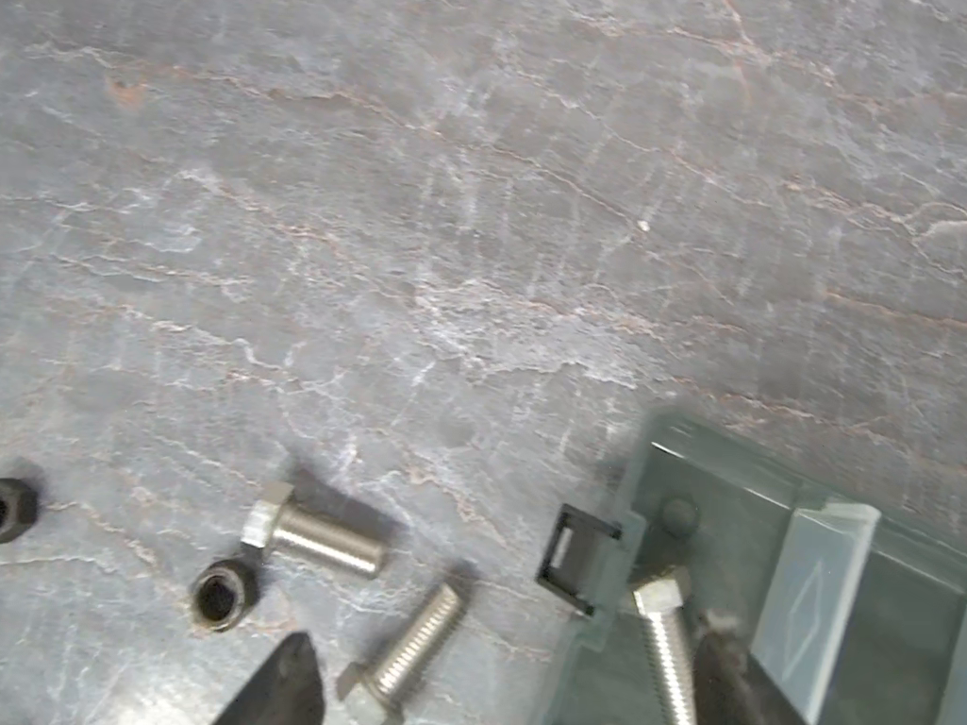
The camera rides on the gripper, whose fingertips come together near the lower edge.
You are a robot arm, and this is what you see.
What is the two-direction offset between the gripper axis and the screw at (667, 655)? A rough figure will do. 6 cm right, then 10 cm down
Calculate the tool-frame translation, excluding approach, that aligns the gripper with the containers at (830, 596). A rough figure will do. 9 cm right, then 6 cm down
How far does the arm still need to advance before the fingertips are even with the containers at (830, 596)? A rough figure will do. 7 cm
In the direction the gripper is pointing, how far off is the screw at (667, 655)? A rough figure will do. 8 cm
